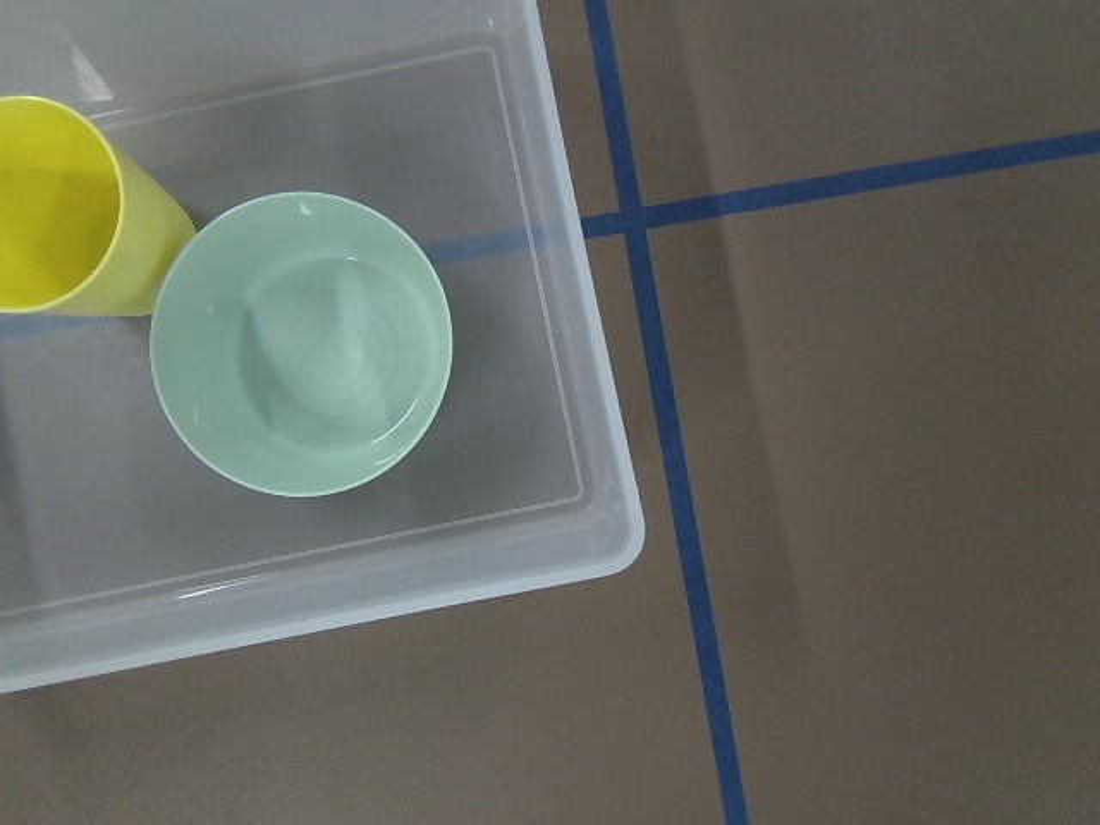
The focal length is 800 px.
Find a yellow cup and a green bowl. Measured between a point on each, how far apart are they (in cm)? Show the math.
Yellow cup: pixel (93, 232), depth: about 34.9 cm
Green bowl: pixel (299, 344), depth: about 35.6 cm
Gap in the image plane: about 10.1 cm
Depth gap = 35.6 - 34.9 = 0.7 cm
Distance = sqrt(gap in the image plane^2 + depth gap^2) = sqrt(10.1^2 + 0.7^2) = 10.1 cm
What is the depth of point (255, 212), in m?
0.32
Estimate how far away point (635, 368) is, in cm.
35.5
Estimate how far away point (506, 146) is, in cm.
35.7
